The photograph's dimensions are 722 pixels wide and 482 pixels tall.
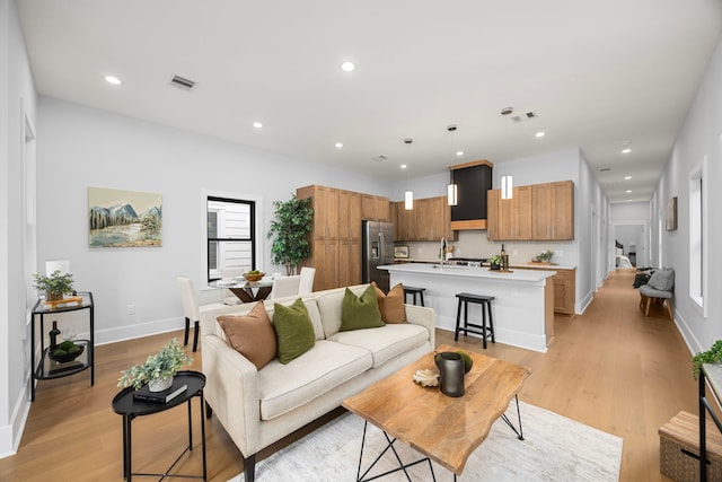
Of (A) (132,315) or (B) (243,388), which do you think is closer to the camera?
(B) (243,388)

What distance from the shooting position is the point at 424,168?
7004 mm

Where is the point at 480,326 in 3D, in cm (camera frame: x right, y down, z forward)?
(150, 108, 386)

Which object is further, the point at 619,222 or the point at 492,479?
the point at 619,222

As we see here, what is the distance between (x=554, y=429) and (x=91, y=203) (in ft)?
17.3

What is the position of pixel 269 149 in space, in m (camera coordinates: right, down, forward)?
(-1.66, -1.65, 5.54)

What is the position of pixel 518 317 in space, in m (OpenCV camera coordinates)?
(1.96, 0.96, 3.82)

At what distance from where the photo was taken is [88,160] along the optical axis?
380cm

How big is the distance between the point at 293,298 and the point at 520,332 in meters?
2.86

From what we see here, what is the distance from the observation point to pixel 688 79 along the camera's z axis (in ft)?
10.3

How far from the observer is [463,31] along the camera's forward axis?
244 centimetres

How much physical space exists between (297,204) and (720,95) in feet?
17.2

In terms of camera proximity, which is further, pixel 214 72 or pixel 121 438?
pixel 214 72

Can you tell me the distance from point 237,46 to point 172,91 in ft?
4.29

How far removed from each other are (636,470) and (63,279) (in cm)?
453

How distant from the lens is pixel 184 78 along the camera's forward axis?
10.3ft

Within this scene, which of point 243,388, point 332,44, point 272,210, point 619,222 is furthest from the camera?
point 619,222

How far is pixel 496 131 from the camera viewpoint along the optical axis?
4.61 metres

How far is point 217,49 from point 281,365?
8.82ft

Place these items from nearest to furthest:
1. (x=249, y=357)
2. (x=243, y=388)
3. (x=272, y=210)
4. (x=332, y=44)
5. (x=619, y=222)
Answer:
(x=243, y=388)
(x=249, y=357)
(x=332, y=44)
(x=272, y=210)
(x=619, y=222)

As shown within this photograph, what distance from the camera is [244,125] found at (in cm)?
441

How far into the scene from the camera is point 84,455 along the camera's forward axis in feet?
6.33

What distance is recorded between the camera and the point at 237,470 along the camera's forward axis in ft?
5.91
